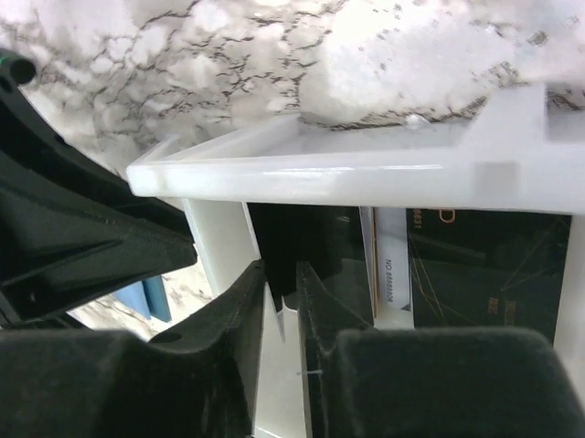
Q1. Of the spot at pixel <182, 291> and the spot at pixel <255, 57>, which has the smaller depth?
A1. the spot at pixel <255, 57>

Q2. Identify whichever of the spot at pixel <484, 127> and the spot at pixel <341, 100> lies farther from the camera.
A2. the spot at pixel <341, 100>

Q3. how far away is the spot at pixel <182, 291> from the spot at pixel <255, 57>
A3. 8 inches

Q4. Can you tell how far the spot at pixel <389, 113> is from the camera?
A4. 6 inches

